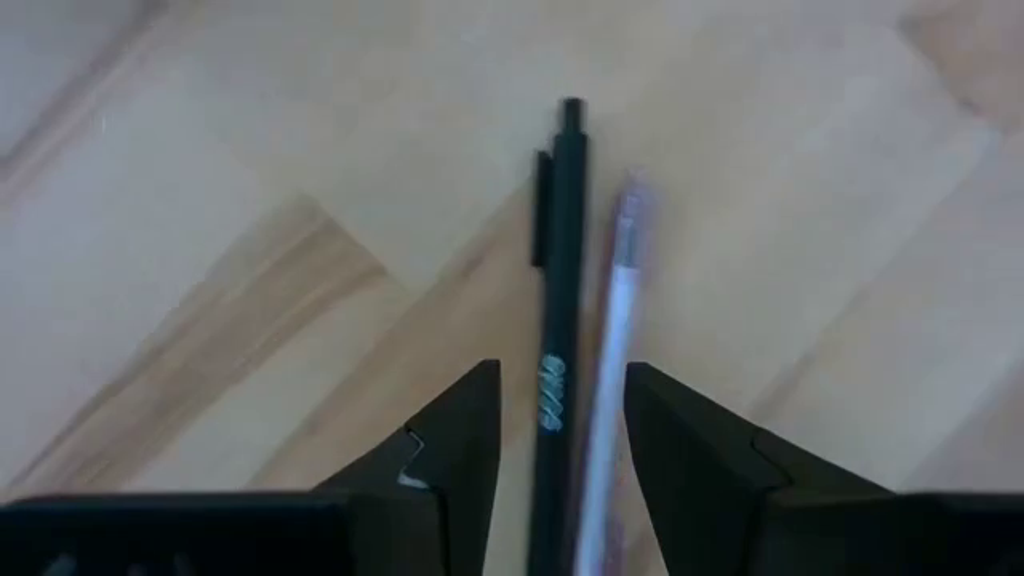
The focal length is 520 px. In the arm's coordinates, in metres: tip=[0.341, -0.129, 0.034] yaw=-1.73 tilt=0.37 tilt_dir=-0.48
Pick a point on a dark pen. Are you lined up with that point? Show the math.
Dark pen: at (556, 360)
Spot straight below the gripper: (547, 370)
Gap right in the picture ≈ 0.002 m
Gap up in the picture ≈ 0.002 m
Picture right, in the arm's axes = (cos(yaw), sin(yaw)) = (cos(-1.73), sin(-1.73)) = (-0.159, -0.987)
Picture up, in the arm's axes = (-sin(yaw), cos(yaw)) = (0.987, -0.159)
Move = gap right × picture right + gap up × picture up = 0.002 × (-0.159, -0.987) + 0.002 × (0.987, -0.159) = (0.002, -0.002) m
Target = tip + move = (0.341, -0.129) + (0.002, -0.002) = (0.343, -0.131) m
Distance to move = √(0.002² + (-0.002)²) = 0.003 m
Lined up (within 0.02 m)? 0.003 < 0.02, so yes
